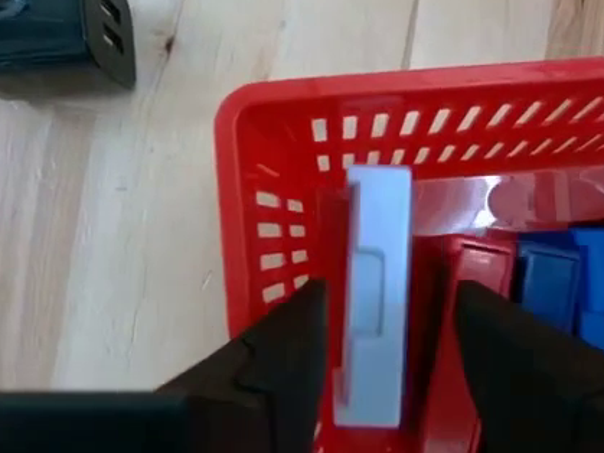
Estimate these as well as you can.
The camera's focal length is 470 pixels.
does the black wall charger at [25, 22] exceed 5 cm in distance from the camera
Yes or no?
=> Yes
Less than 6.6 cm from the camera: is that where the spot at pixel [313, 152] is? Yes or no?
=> No
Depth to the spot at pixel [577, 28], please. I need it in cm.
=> Estimated at 14.2 cm.
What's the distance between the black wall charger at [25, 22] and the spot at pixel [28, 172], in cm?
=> approx 5.0 cm
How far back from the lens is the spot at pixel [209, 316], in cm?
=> It's about 14.8 cm away.
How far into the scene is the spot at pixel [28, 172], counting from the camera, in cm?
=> The camera is 15.3 cm from the spot at pixel [28, 172].
